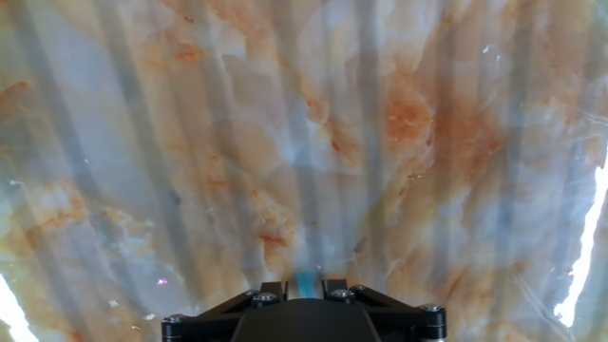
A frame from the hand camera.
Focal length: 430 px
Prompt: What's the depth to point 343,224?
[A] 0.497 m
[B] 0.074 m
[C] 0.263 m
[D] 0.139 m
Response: [C]

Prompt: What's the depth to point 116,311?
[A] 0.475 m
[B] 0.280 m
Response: [B]

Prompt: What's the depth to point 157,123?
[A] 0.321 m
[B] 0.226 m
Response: [B]

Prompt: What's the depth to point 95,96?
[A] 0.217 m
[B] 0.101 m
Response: [A]

